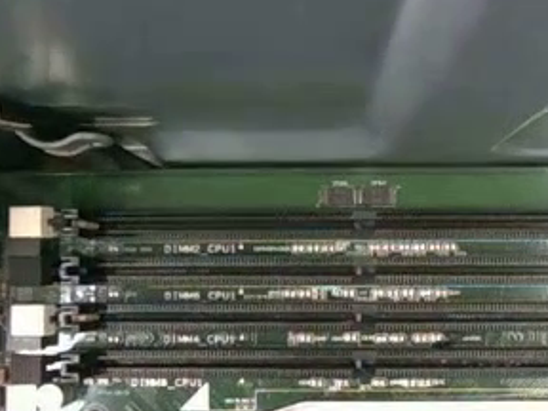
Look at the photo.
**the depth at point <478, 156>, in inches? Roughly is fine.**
The depth is 7 in.

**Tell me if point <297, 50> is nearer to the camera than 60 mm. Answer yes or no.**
no

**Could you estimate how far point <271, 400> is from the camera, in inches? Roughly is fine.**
7 in from the camera.

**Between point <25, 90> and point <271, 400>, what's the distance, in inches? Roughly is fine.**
Best guess: 3 in.

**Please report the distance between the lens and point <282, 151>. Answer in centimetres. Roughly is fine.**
About 17 cm from the camera.

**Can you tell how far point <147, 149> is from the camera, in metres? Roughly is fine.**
About 0.17 m.

